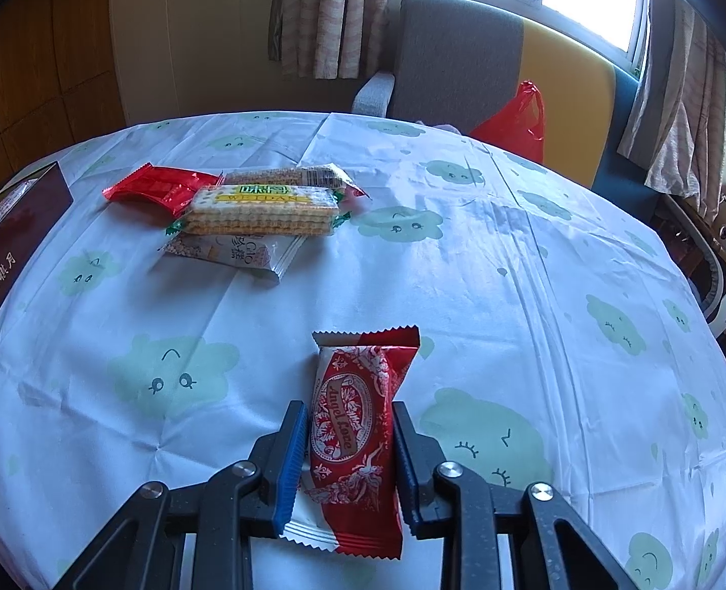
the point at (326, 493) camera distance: 9.1 centimetres.
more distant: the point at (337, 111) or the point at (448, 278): The point at (337, 111).
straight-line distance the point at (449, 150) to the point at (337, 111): 104.8 centimetres.
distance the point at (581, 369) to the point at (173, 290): 24.6 centimetres.
